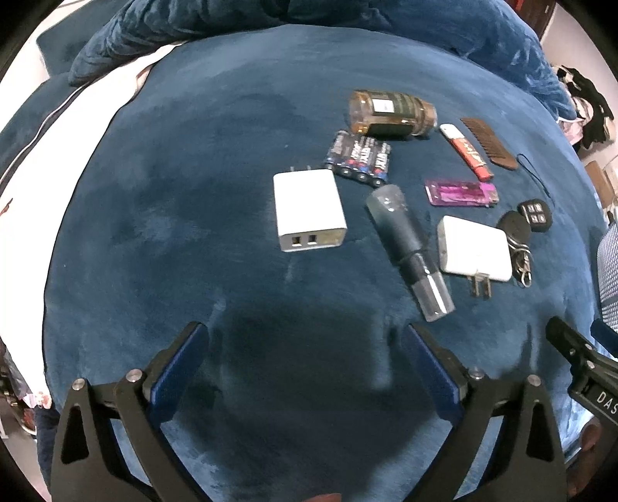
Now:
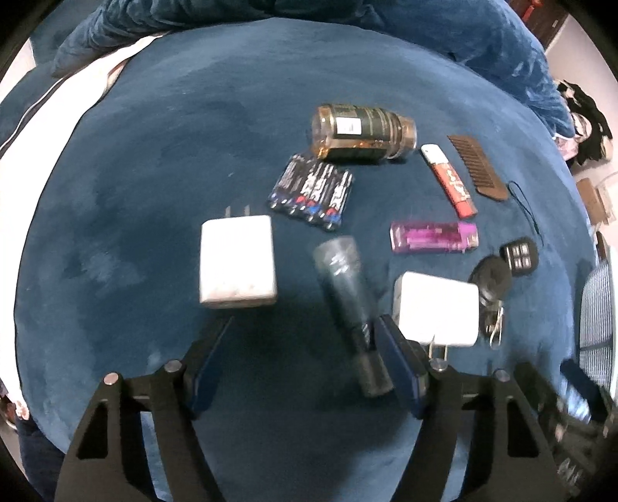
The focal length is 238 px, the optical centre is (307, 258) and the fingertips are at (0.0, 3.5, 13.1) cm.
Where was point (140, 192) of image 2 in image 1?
[193, 164]
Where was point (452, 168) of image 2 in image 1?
[468, 142]
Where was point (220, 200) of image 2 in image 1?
[278, 165]
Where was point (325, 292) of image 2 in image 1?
[380, 231]
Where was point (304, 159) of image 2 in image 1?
[348, 133]
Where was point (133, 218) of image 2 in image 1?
[189, 185]
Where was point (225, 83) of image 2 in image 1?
[257, 80]
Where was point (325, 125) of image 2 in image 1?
[364, 106]
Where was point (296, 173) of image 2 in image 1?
[344, 144]
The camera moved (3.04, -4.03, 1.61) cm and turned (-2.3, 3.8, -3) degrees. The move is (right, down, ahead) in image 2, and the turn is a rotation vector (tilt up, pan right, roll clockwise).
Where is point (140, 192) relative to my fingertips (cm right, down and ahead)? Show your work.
In image 1: (193, 164)
Lens distortion: noticeable, but triangulation still works here
Corrected for the turn = (193, 164) rotated by (2.3, -3.8, 3) degrees = (176, 143)
Parallax in y = 143 − 192 = -49 px
Pixels from centre = 143 − 258 = -115 px
Depth = (focal length × move down − pixels from centre × move ahead) ÷ parallax = (238 × (-4.03) − (-115) × 1.61) ÷ (-49) = (-959.14 − (-185.15)) ÷ (-49) = -773.99 ÷ (-49) = 15.8 cm
Right of the camera ≈ -14.0 cm
Down from the camera ≈ -5.5 cm
Offset = (right, down, depth) − fingertips = (-14.0, -5.5, 15.8) − (0.0, 3.5, 13.1) = (-14.0, -9.0, 2.7) cm
Is that point where the fingertips would close? no
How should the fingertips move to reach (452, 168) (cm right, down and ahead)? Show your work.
In image 1: (468, 142)
Lens distortion: too large to triangulate
Estimated depth ≈ 18.1 cm
Right of the camera ≈ 13.5 cm
Down from the camera ≈ -8.4 cm
Offset = (right, down, depth) − fingertips = (13.5, -8.4, 18.1) − (0.0, 3.5, 13.1) = (13.5, -11.9, 5.0) cm
Is that point where the fingertips would close? no
